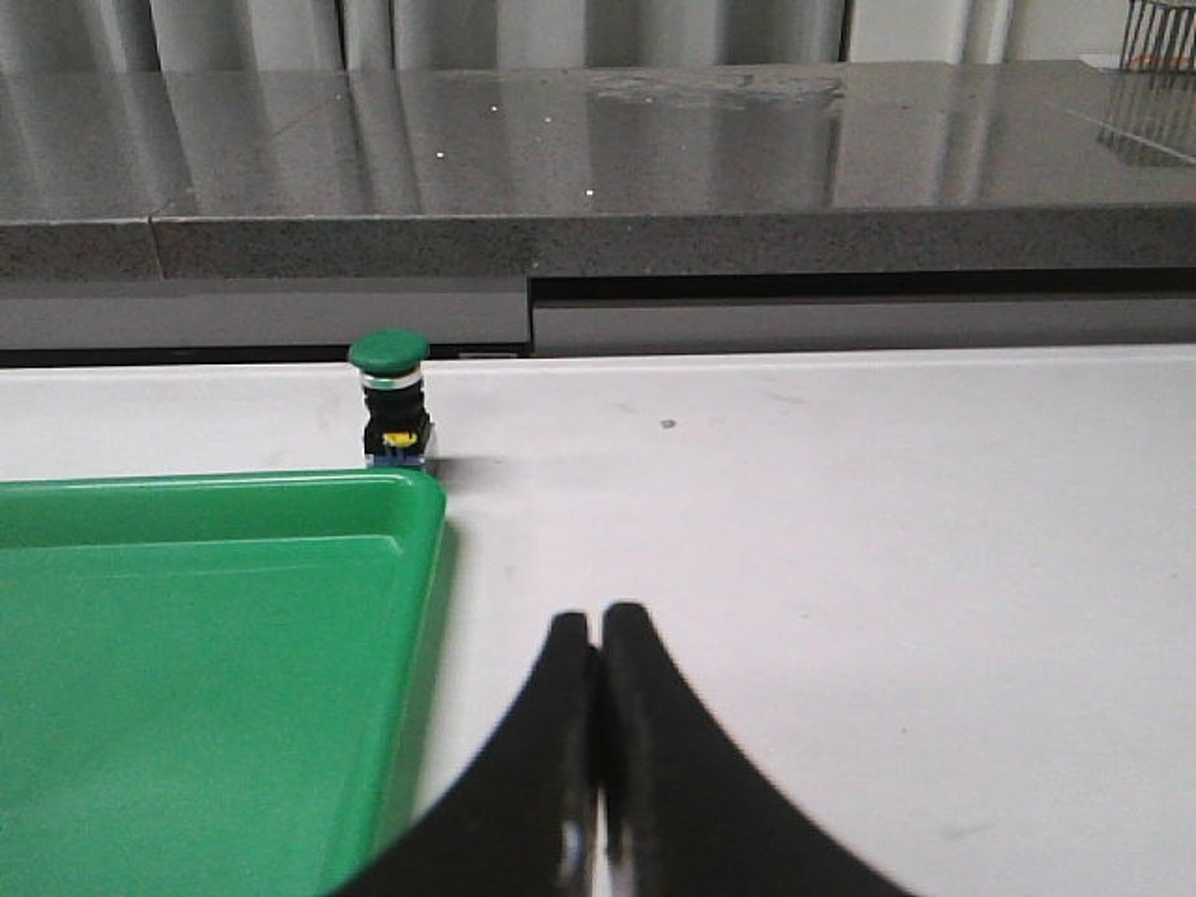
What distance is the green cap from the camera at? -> 430 mm
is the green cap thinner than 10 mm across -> no
